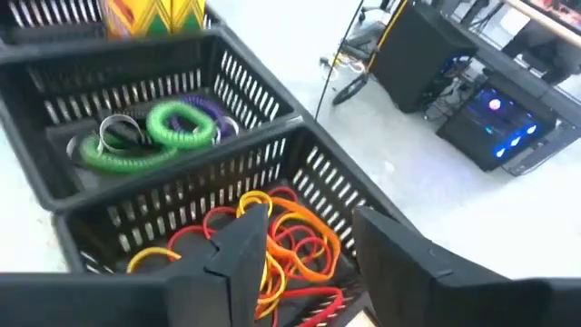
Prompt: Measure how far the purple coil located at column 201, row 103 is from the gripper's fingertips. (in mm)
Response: 181

